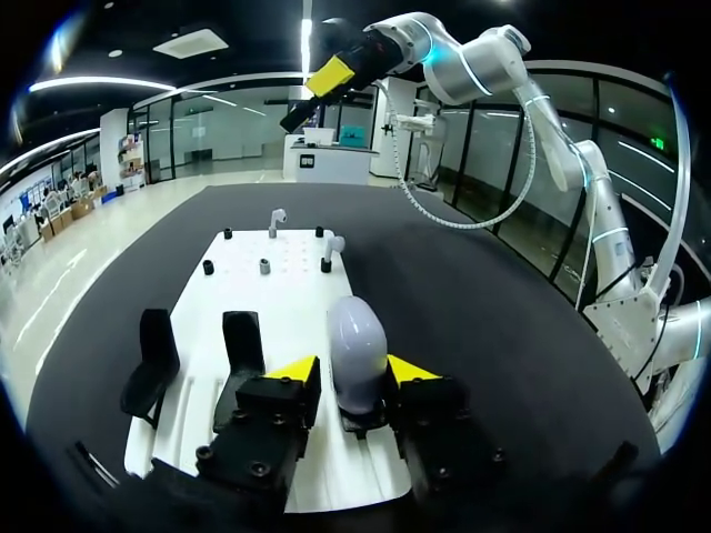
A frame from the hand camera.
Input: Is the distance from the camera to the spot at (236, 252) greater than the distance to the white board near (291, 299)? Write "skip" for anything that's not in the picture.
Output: yes
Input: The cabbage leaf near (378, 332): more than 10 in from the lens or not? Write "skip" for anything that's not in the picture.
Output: skip
